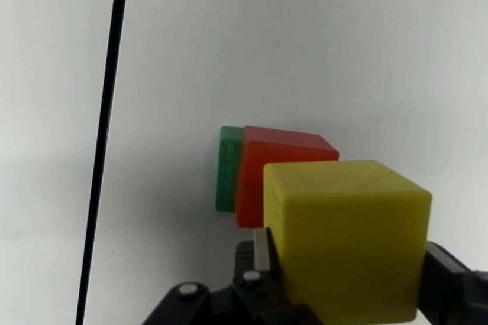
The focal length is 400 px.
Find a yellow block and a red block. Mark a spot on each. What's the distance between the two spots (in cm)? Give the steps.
Yellow block: at (346, 211), depth: about 13.5 cm
Red block: at (270, 145), depth: about 21.2 cm
Offset across the image: about 4.0 cm
Depth offset = 21.2 - 13.5 = 7.7 cm
Straight-line distance = sqrt(offset across the image^2 + depth offset^2) = sqrt(4.0^2 + 7.7^2) = 8.7 cm
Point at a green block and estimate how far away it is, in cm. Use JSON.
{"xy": [230, 133], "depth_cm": 27.6}
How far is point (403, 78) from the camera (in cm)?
29.7
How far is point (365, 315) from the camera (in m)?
0.149
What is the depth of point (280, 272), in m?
0.144
